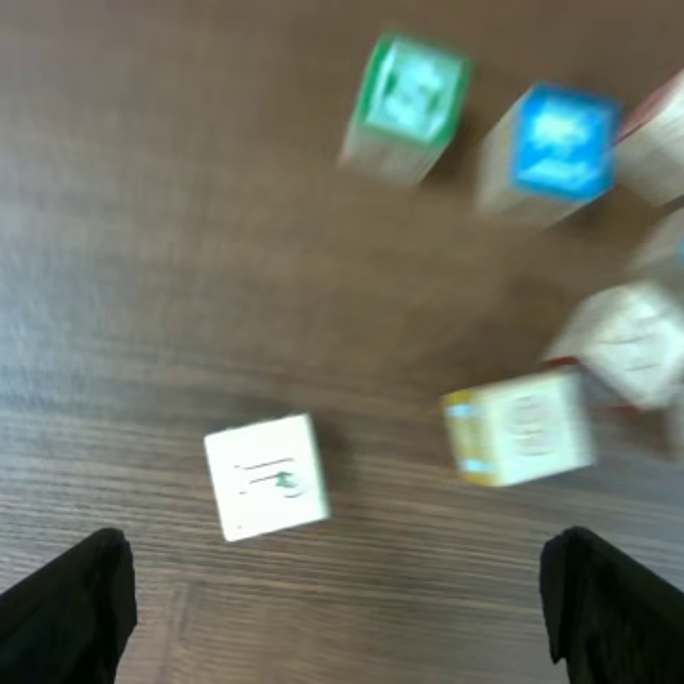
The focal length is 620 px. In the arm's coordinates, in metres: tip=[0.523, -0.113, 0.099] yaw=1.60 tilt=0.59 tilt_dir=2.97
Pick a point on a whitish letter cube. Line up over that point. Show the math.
Whitish letter cube: at (268, 493)
Spot straight below the gripper: (308, 498)
Error right in the image ≈ -0.011 m
Error up in the image ≈ 0.001 m
Image right, in the arm's axes = (cos(yaw), sin(yaw)) = (cos(1.60), sin(1.60)) = (-0.029, 1.000)
Image up, in the arm's axes = (-sin(yaw), cos(yaw)) = (-1.000, -0.029)
Move = error right × image right + error up × image up = -0.011 × (-0.029, 1.000) + 0.001 × (-1.000, -0.029) = (-0.001, -0.011) m
New position = tip + move = (0.523, -0.113) + (-0.001, -0.011) = (0.522, -0.124) m
Length of the move = √((-0.001)² + (-0.011)²) = 0.011 m
Lined up to begin with (within 0.02 m)? 0.011 < 0.02, so yes
